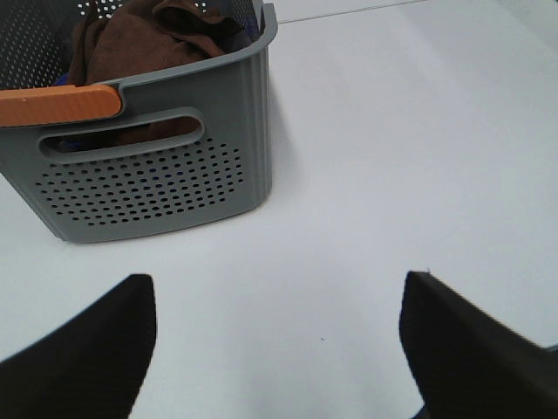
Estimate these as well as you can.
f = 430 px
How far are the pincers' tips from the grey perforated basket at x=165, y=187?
27.7 centimeters away.
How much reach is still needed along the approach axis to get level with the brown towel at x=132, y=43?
Approx. 35.3 centimeters.
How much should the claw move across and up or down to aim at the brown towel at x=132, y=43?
Move the gripper 13.9 centimeters to the left and 5.6 centimeters up.
